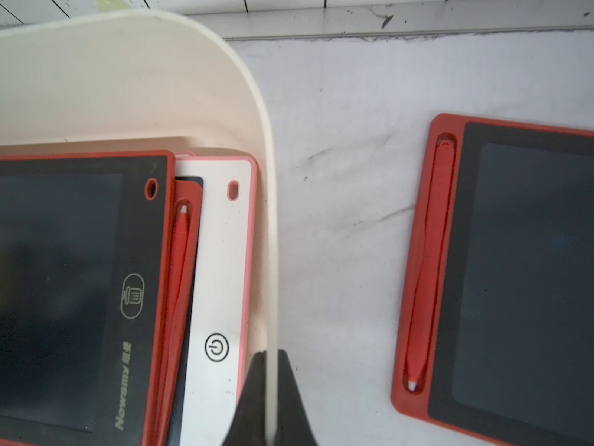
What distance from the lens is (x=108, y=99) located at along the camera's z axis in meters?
0.110

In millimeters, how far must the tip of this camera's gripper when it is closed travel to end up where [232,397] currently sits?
37

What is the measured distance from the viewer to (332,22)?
0.172m

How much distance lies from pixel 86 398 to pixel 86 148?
0.125 metres

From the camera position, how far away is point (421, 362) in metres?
0.126

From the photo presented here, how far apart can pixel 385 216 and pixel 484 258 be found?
4.8cm

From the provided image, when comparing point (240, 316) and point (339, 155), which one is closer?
point (240, 316)

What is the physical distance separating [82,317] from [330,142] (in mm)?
156

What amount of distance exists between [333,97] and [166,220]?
0.115 m

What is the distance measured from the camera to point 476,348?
126 mm

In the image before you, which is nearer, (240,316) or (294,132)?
(240,316)

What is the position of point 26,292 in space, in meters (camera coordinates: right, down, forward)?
(-0.140, 0.033, 0.114)

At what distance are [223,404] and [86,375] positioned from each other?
0.221 ft

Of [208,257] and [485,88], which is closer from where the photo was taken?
[208,257]

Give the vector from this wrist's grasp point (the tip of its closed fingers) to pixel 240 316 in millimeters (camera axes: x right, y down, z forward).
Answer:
(-18, -8, 24)

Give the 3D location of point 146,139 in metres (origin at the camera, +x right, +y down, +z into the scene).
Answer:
(-0.088, -0.045, 0.137)

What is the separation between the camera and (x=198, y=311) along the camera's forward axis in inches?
4.63

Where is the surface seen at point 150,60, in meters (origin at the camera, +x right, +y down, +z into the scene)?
(-0.056, -0.057, 0.088)

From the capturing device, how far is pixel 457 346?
0.126 metres

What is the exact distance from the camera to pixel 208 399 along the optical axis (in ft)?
0.370

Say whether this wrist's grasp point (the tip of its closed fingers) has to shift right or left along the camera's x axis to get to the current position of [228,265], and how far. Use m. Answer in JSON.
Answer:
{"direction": "left", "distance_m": 0.025}

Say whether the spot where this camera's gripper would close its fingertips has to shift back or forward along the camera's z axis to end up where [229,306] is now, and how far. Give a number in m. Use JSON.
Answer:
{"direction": "forward", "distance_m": 0.024}

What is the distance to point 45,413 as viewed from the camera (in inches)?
4.25

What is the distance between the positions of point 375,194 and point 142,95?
126mm

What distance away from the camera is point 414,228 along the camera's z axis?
13.5 centimetres
